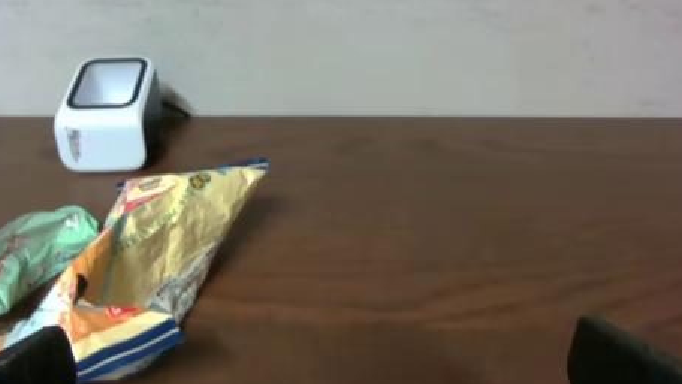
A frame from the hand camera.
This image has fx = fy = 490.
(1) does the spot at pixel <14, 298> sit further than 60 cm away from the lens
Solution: no
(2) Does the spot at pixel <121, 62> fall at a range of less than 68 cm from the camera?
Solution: yes
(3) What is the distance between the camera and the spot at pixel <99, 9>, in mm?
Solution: around 548 mm
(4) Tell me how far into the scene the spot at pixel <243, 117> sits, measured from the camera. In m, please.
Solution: around 0.606 m
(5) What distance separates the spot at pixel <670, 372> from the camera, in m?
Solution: around 0.074 m
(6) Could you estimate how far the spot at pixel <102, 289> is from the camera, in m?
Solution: around 0.290 m
